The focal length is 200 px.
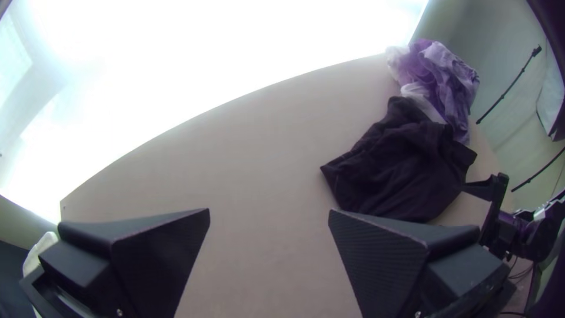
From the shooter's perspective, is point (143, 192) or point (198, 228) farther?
point (143, 192)

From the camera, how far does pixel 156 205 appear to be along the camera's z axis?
302mm

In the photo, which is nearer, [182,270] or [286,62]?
[182,270]

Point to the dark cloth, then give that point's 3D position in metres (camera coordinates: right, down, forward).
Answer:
[399, 165], at (0.235, 0.004, 0.309)

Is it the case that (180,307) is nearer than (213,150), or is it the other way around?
(180,307)

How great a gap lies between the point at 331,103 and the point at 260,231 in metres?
0.292

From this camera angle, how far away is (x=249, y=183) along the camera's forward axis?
32.4cm

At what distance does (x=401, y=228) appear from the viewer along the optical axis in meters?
0.056

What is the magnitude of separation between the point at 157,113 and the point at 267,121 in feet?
0.994

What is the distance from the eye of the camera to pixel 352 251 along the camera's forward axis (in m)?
0.081

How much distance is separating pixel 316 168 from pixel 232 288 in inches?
9.25

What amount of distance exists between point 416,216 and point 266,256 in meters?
0.259

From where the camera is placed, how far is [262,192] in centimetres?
31.7

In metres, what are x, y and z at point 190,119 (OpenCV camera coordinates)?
(-0.154, -0.086, 0.379)

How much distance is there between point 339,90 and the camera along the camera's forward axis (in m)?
0.421

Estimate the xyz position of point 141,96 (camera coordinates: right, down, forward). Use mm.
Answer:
(-305, -160, 401)

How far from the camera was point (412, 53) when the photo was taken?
34.9cm

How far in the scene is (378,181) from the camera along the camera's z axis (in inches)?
11.98
